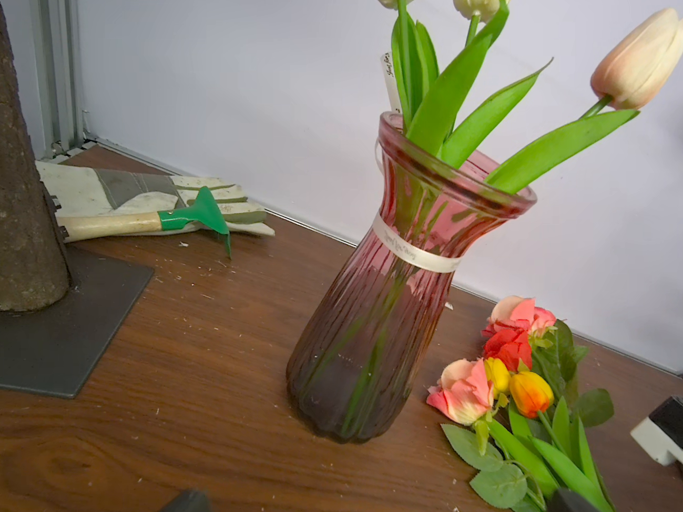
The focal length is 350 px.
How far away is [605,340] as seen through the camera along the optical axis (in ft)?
2.090

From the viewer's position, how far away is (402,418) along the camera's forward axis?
31.7 cm

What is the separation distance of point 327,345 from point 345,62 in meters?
0.367

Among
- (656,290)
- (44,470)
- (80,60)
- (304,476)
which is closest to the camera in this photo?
(44,470)

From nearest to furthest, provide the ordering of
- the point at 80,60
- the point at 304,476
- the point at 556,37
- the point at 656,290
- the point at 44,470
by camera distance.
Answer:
1. the point at 44,470
2. the point at 304,476
3. the point at 556,37
4. the point at 80,60
5. the point at 656,290

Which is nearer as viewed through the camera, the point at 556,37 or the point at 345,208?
the point at 556,37

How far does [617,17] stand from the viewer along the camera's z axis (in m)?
0.420

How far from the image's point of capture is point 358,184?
55.1 centimetres

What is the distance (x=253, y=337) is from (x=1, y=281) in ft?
0.568

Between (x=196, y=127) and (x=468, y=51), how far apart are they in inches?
17.81

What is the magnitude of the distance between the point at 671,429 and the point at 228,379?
1.151 ft

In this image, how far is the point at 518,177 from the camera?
0.206 metres

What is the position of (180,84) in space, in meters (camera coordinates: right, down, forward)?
(-0.208, -0.206, 0.518)

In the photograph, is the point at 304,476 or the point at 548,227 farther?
the point at 548,227

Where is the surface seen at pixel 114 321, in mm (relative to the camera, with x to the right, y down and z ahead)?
(-180, 52, 300)

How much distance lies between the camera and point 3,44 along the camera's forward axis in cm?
21.6

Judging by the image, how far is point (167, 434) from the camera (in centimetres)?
24.2

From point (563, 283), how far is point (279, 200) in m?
0.502

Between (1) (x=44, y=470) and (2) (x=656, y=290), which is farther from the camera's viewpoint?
(2) (x=656, y=290)

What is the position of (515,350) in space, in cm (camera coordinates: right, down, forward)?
(20.7, 10.6, 39.4)

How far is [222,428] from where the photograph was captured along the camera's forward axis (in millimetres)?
257

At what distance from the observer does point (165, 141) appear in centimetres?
55.4

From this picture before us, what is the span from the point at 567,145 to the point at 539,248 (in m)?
0.421
